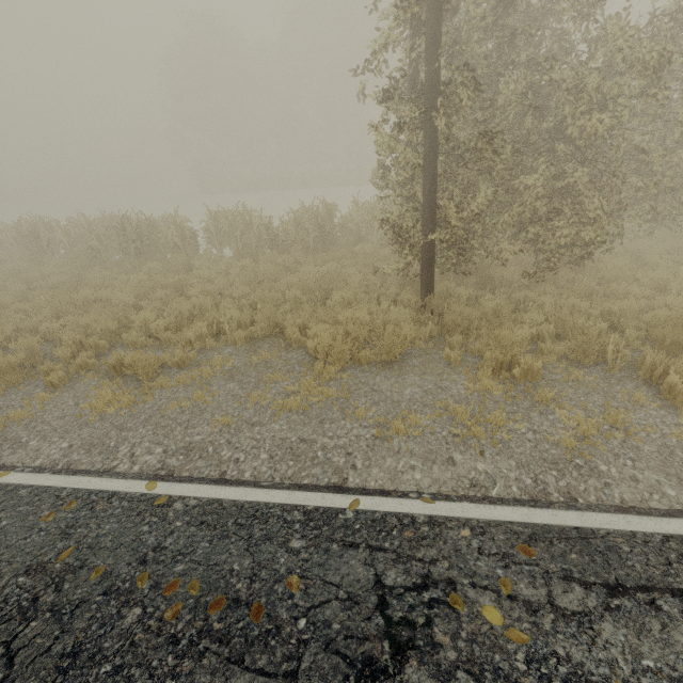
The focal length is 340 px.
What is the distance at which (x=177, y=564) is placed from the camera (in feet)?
10.2

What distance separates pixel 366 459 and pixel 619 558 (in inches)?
96.3

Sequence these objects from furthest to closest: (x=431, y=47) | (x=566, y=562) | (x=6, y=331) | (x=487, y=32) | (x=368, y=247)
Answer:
(x=368, y=247)
(x=6, y=331)
(x=487, y=32)
(x=431, y=47)
(x=566, y=562)

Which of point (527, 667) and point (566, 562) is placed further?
point (566, 562)

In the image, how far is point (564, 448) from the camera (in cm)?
409

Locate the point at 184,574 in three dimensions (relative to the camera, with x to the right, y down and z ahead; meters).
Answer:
(-1.40, 2.07, 3.03)

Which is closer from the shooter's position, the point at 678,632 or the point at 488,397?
the point at 678,632

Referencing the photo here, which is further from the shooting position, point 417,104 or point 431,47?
point 417,104

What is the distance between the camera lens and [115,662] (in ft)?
8.25

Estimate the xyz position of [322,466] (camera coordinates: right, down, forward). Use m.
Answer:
(-0.23, 1.52, 4.14)

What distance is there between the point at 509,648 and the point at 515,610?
0.86 feet

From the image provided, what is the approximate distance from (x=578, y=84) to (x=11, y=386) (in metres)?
11.8

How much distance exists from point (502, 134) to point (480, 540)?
22.4 ft

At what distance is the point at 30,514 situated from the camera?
3.73m

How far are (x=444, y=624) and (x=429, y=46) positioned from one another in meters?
7.43

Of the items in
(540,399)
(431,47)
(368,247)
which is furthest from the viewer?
(368,247)

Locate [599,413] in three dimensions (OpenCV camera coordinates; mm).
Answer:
(3414, 954, 4523)

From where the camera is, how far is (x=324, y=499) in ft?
11.8

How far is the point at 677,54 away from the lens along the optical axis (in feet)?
17.4

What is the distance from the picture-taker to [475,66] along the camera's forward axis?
23.1ft

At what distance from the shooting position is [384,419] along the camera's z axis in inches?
184

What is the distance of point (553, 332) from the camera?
6.24 meters
